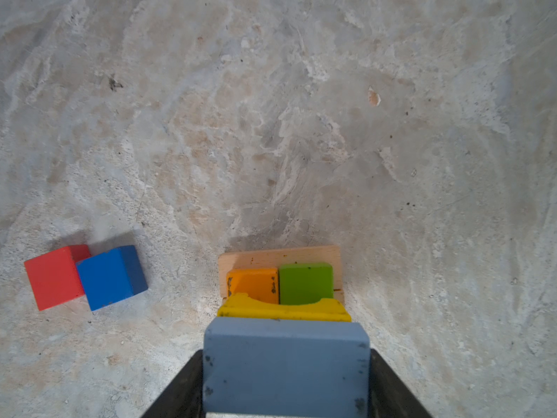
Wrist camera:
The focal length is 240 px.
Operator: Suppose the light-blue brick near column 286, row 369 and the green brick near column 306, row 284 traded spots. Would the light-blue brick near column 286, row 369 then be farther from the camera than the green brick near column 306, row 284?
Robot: Yes
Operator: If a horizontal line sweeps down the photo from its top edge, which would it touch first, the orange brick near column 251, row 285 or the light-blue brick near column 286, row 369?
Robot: The orange brick
